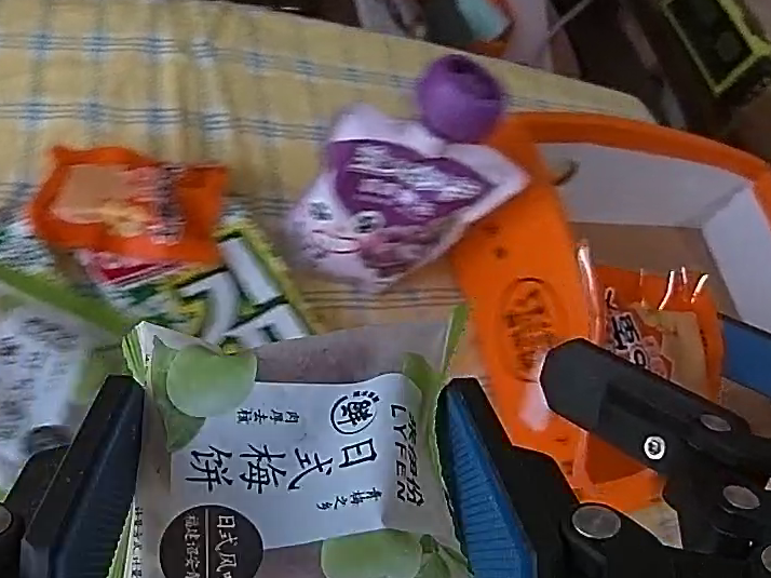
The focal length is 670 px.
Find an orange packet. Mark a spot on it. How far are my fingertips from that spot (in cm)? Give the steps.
Where the fingertips would meet: pixel (288, 396), depth ≈ 13.1 cm
Orange packet: pixel (123, 201), depth ≈ 25.8 cm
Forward = object depth - fingertip depth = 25.8 - 13.1 = 12.7 cm
Right of the fingertips ≈ -6.5 cm
Down from the fingertips ≈ -4.3 cm
Distance = √(forward² + right² + down²) = √(12.7² + (-6.5)² + (-4.3)²) = 14.9 cm
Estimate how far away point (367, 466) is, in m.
0.105
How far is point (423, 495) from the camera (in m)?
0.105
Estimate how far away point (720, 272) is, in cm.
39.8
